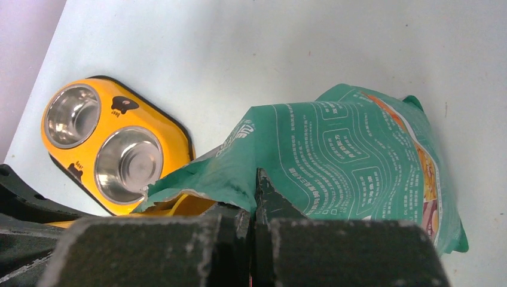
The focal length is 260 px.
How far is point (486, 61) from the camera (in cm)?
40.6
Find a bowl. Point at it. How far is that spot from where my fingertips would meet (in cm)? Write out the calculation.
Where the fingertips would meet: at (254, 174), depth ≈ 14.9 cm
Bowl: at (129, 162), depth ≈ 49.2 cm
Forward = object depth - fingertip depth = 49.2 - 14.9 = 34.3 cm
Right of the fingertips ≈ -24.2 cm
Down from the fingertips ≈ 1.8 cm
Distance = √(forward² + right² + down²) = √(34.3² + (-24.2)² + 1.8²) = 42.0 cm
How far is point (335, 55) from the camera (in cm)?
46.1
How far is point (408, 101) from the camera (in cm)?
41.3
